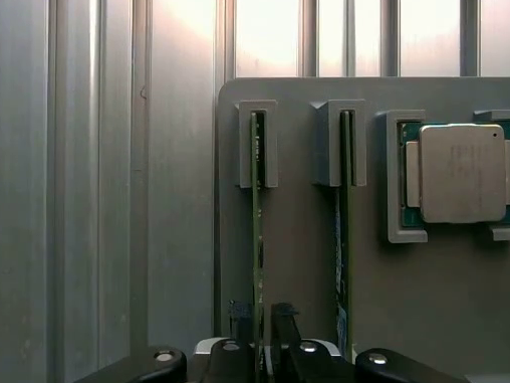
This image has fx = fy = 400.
(1) From this photo, how wide is the square silver processor at (462, 157) in meters? Just the number.
Solution: 0.038
(2) Depth of the square silver processor at (462, 157) from the viewer in meters? Just the number.
Solution: 0.170
